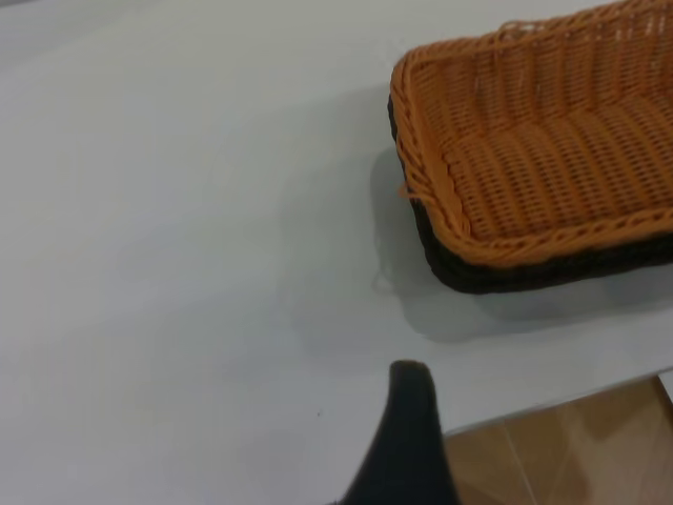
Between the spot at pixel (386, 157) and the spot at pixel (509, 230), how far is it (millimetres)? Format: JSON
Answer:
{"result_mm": 159}
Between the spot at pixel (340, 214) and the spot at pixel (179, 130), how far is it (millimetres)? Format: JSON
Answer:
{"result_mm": 185}
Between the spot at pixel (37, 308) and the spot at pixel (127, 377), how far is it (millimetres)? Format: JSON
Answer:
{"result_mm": 103}
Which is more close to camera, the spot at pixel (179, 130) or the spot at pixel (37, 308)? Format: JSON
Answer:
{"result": "spot at pixel (37, 308)"}
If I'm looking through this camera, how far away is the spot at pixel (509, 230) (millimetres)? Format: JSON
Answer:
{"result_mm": 512}
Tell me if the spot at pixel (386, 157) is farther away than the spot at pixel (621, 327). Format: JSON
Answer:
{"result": true}
